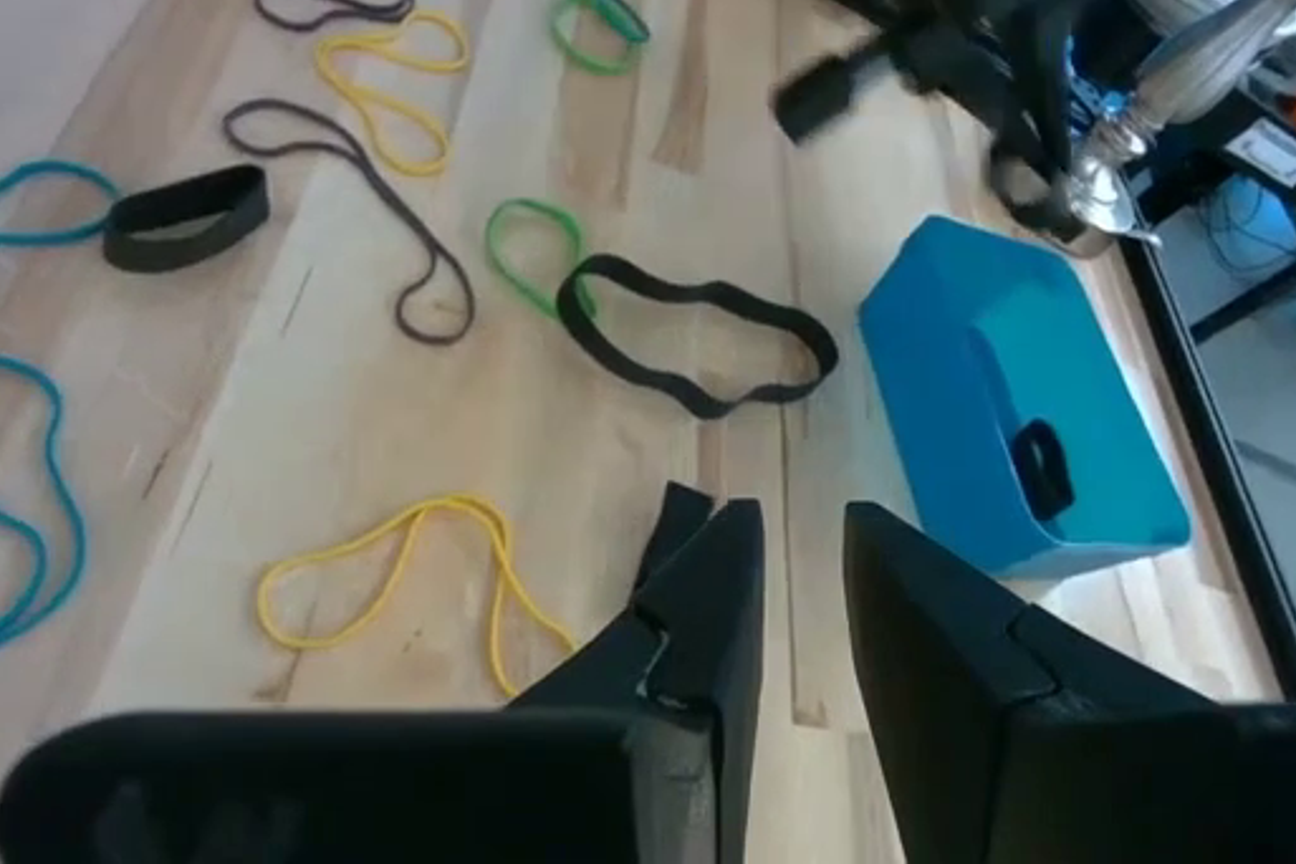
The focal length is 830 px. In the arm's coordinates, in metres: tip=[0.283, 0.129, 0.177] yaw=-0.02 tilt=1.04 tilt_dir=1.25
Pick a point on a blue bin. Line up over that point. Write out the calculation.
Blue bin: at (963, 395)
Spot straight below the gripper: (493, 789)
Error right in the image ≈ 0.180 m
Error up in the image ≈ 0.180 m
Image right, in the arm's axes = (cos(yaw), sin(yaw)) = (cos(-0.02), sin(-0.02)) = (1.000, -0.020)
Image up, in the arm's axes = (-sin(yaw), cos(yaw)) = (0.020, 1.000)
Move = error right × image right + error up × image up = 0.180 × (1.000, -0.020) + 0.180 × (0.020, 1.000) = (0.184, 0.176) m
Goal = tip + move = (0.283, 0.129) + (0.184, 0.176) = (0.467, 0.305) m
Distance to move = √(0.184² + 0.176²) = 0.255 m
Lined up to begin with (within 0.02 m)? 0.255 ≥ 0.02, so no
